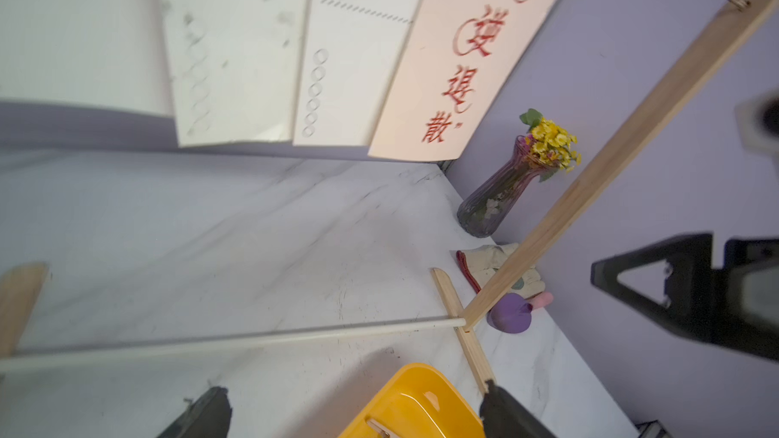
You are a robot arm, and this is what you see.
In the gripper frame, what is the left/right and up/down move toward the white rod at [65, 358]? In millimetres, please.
left 295 mm / down 141 mm
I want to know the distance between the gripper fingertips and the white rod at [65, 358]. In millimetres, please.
around 358 mm
